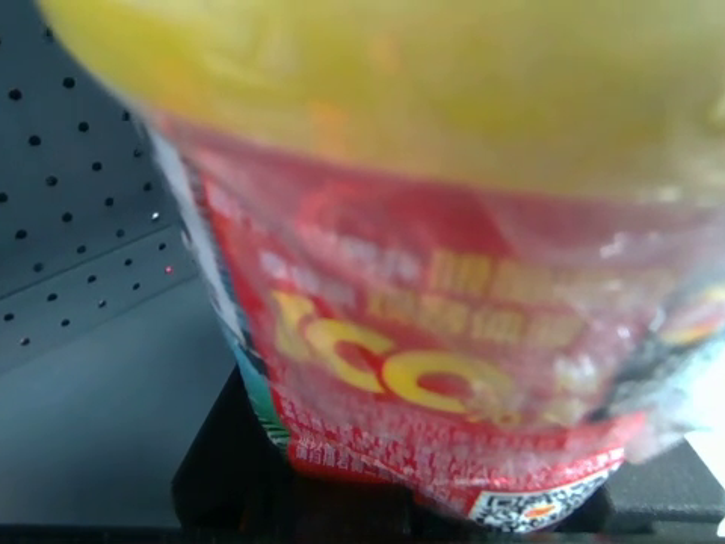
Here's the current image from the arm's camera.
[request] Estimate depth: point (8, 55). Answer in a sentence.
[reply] Relative to the camera, point (8, 55) sits at a depth of 25.6 cm.
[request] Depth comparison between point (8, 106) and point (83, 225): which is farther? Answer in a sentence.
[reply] Of point (8, 106) and point (83, 225), the more remote from the camera is point (83, 225).
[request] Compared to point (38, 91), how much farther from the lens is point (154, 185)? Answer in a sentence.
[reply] Subtracting the depth of point (38, 91) from that of point (154, 185) gives 7.1 cm.
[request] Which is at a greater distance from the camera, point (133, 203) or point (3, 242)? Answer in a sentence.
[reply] Comparing point (3, 242) and point (133, 203), the more distant object is point (133, 203).
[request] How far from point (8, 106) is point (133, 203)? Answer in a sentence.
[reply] As the crow flies, point (133, 203) to point (8, 106) is 8.9 cm.
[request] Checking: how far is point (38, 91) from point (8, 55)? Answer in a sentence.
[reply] Point (38, 91) and point (8, 55) sit about 2.1 cm from each other.
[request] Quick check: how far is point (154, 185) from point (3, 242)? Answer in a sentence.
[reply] Point (3, 242) lies at a distance from point (154, 185) of about 9.4 cm.
